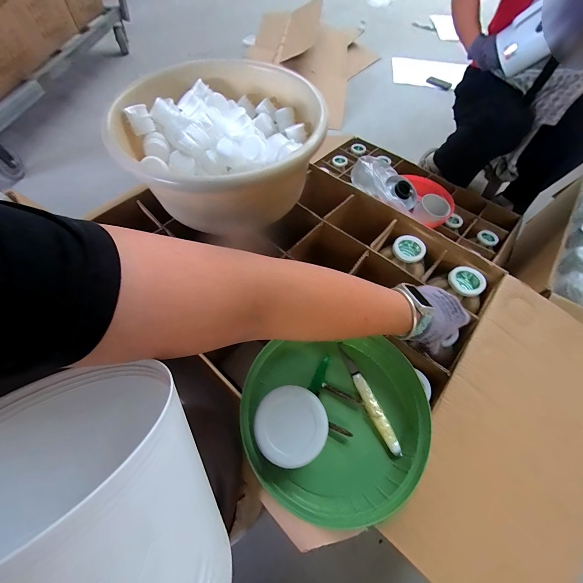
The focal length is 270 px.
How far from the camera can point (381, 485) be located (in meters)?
0.325

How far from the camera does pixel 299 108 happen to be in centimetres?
52.1

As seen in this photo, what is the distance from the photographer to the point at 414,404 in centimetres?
34.3

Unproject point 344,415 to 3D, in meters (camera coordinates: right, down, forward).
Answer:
(0.072, 0.169, 0.363)

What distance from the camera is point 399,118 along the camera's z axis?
5.408ft

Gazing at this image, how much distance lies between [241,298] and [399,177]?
80.0 cm

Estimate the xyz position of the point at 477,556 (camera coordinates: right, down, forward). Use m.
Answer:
(0.225, 0.321, 0.321)

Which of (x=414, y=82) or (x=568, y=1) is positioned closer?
(x=568, y=1)

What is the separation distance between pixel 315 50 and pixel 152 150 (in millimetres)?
1724

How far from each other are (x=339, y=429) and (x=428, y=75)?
91.82 inches

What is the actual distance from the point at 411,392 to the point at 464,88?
1139mm

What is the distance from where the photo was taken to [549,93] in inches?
31.10

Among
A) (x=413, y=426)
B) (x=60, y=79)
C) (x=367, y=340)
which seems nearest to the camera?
(x=413, y=426)

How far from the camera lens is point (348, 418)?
0.361 metres

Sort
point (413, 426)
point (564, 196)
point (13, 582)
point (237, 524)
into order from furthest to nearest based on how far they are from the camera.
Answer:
1. point (564, 196)
2. point (237, 524)
3. point (413, 426)
4. point (13, 582)

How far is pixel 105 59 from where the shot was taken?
1.937 meters

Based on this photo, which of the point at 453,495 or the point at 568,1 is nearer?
the point at 453,495

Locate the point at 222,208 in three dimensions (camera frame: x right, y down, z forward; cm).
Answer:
(-11.1, -13.2, 42.4)

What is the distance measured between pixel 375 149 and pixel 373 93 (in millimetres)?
1003

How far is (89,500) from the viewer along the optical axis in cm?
9.7

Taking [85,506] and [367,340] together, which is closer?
[85,506]

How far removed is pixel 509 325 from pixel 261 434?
423 millimetres

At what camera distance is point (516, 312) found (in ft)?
1.474
